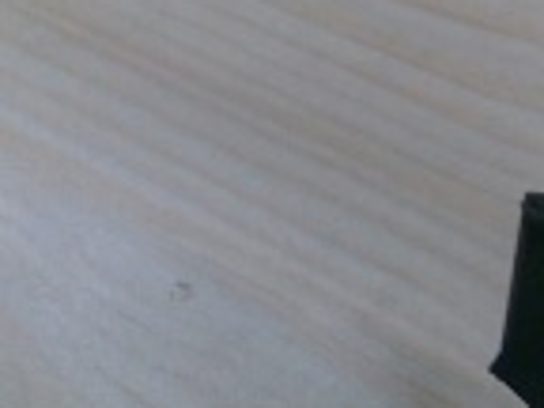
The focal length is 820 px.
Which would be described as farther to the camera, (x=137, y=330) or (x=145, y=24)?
(x=145, y=24)

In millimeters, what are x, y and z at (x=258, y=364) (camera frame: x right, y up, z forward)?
(-3, -25, 130)

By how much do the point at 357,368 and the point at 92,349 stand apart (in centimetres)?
4.2

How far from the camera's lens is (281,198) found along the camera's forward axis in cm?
14.5

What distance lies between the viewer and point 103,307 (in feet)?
0.44

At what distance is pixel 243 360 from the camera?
0.13 m

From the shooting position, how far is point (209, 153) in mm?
148

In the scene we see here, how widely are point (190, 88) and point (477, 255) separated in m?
0.06

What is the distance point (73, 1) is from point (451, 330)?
9.6 cm

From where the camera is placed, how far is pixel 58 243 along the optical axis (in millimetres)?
138

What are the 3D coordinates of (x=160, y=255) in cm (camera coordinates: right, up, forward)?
(-1.9, -0.9, 13.8)

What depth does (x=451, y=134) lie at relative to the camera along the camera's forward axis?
0.15 m

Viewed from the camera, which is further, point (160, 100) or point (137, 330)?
point (160, 100)

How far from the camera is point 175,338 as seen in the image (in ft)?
0.43

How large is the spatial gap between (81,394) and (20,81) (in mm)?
63

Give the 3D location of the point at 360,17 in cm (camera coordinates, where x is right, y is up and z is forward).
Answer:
(1.6, 3.7, 16.5)

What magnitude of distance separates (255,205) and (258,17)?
4.2cm

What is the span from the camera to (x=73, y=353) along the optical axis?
12.9cm

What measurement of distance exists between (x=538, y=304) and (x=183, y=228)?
0.227 ft

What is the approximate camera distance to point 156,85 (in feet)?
0.51
